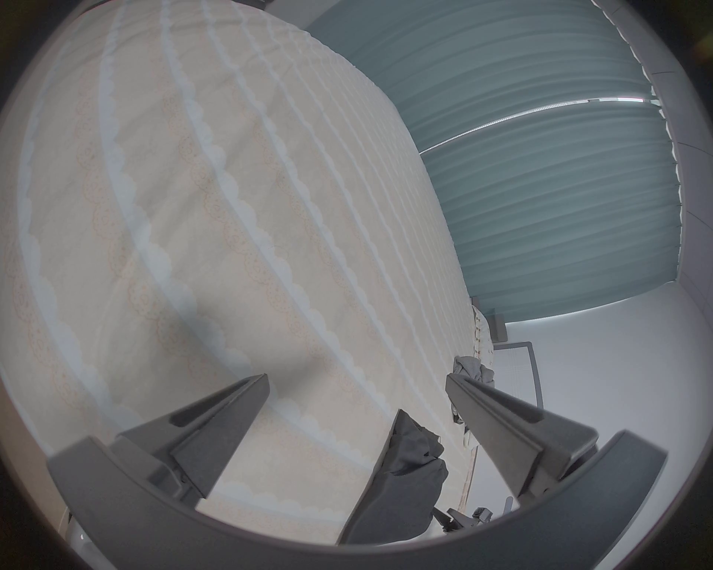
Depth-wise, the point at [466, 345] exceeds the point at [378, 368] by 618 mm.
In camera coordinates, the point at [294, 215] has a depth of 179 mm.
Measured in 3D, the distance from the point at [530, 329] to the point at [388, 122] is 1939 mm.
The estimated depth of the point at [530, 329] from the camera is 1354 mm.
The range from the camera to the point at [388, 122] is 617 mm.
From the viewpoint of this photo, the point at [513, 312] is 1519 mm away.
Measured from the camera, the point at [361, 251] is 261 mm away.
